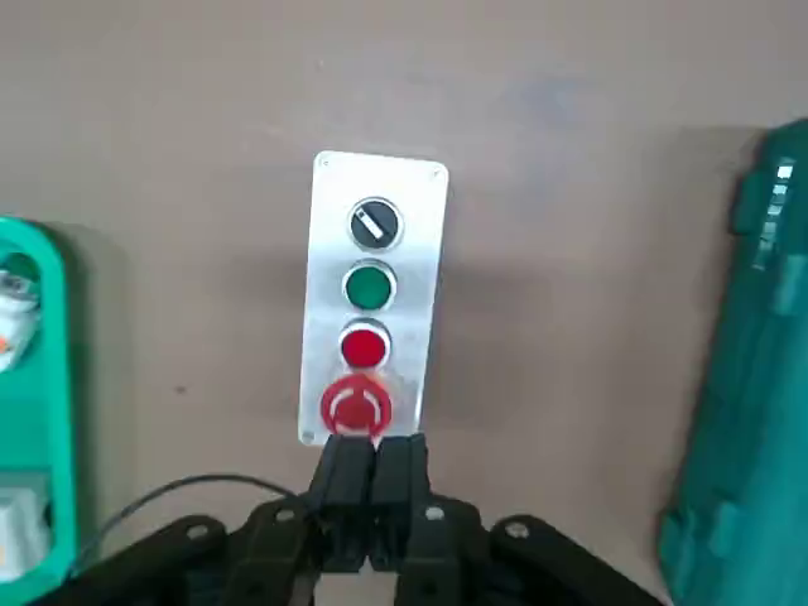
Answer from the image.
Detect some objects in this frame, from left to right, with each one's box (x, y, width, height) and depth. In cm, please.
1. teal plastic case: [0, 218, 78, 388]; 35.8 cm
2. teal plastic case: [659, 120, 149, 486]; 29.9 cm

